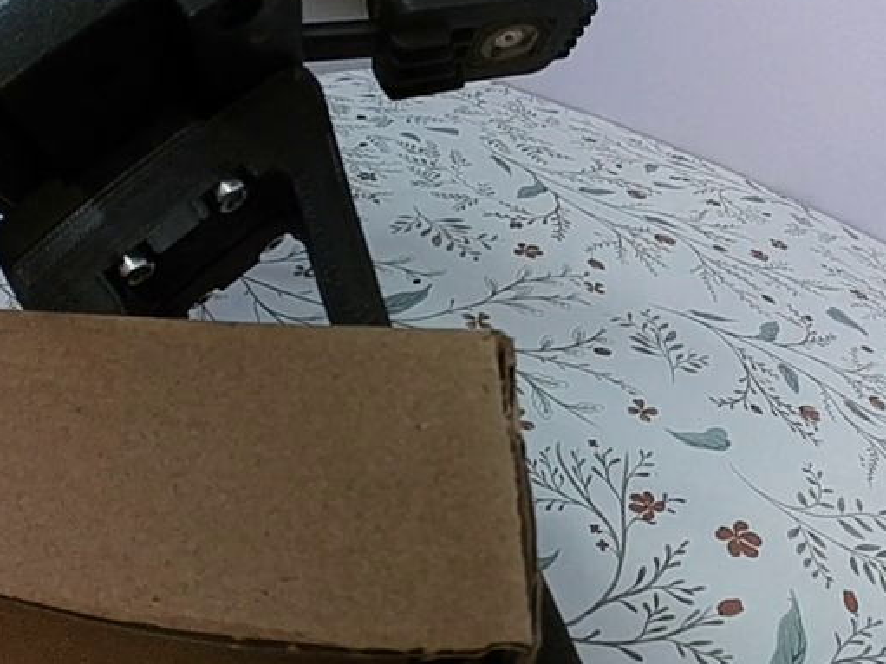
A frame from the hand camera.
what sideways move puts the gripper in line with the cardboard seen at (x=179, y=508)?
left 3.7 centimetres
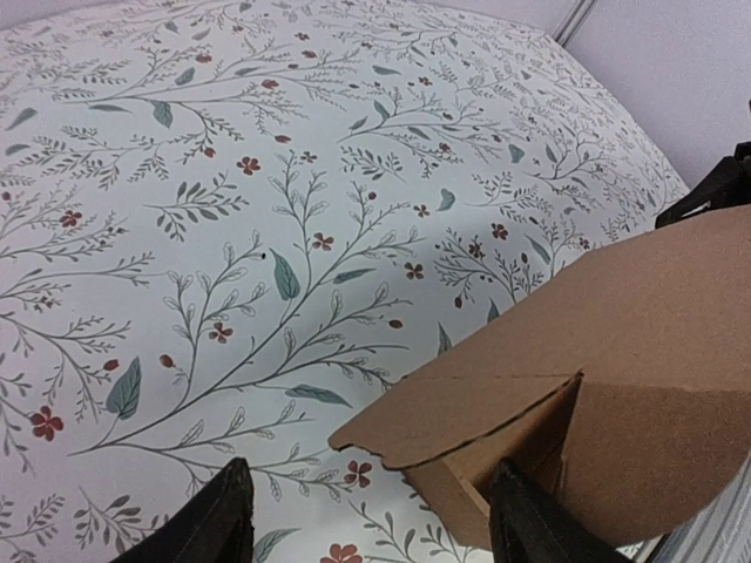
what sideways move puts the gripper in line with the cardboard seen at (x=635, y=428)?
right 5.6 centimetres
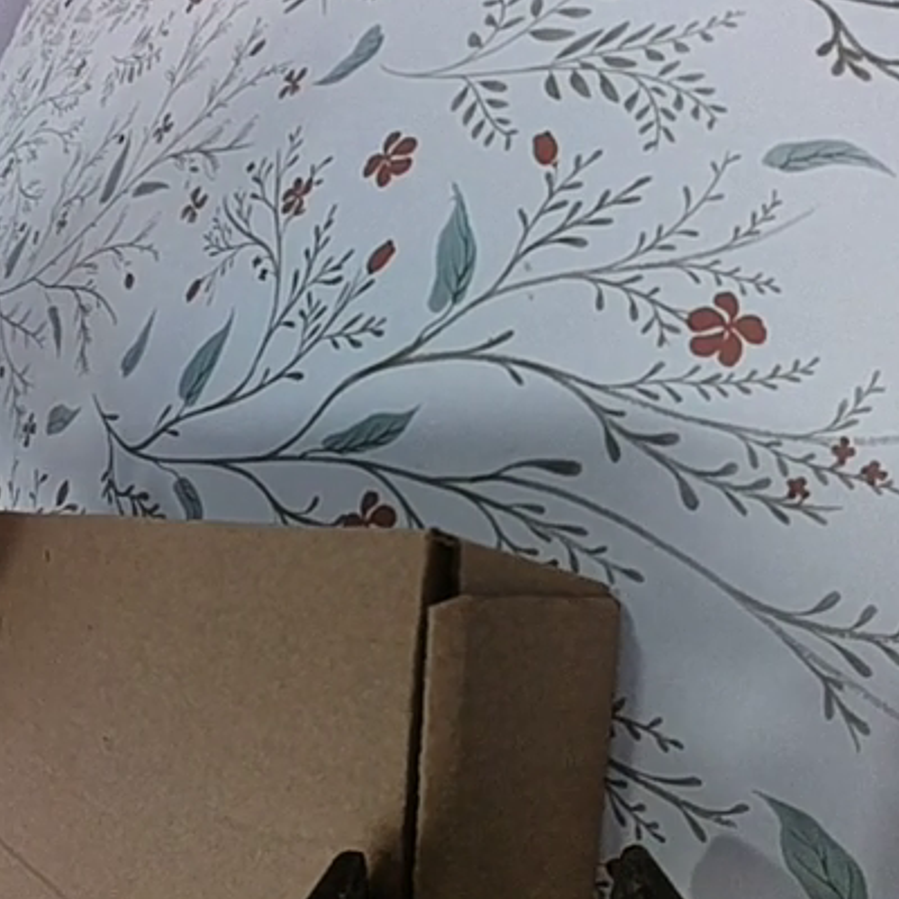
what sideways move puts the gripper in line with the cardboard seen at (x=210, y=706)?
left 4.5 centimetres
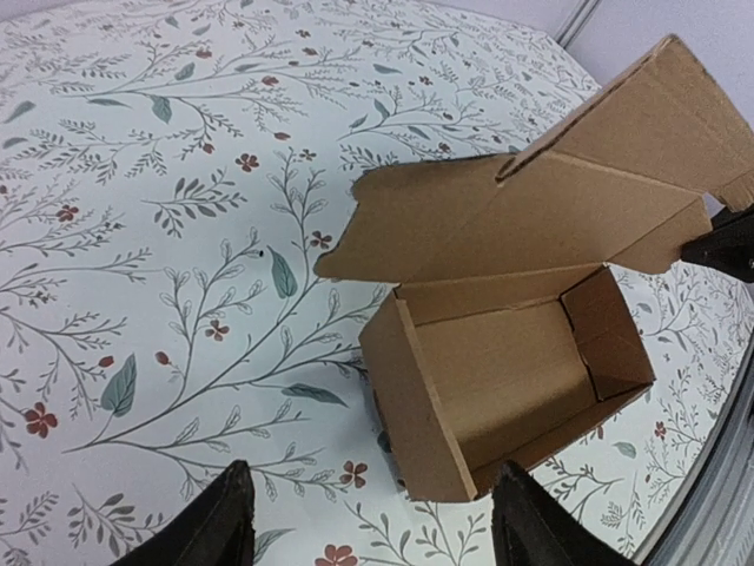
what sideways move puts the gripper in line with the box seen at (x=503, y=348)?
right 8.4 centimetres
